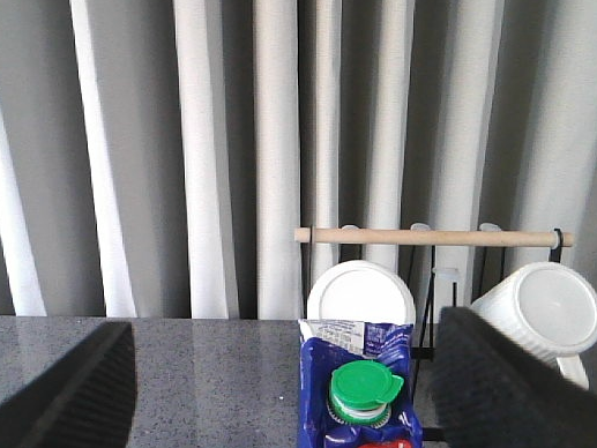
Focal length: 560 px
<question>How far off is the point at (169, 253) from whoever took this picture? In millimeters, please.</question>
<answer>710 millimeters.</answer>
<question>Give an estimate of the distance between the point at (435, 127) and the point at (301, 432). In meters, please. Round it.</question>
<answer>0.41 meters.</answer>
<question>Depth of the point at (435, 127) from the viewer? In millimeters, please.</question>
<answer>608 millimeters.</answer>
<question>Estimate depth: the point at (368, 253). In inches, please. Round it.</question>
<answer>24 inches.</answer>
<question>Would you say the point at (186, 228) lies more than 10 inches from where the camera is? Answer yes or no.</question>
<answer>Yes.</answer>
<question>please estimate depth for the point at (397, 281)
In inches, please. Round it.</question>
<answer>18 inches.</answer>
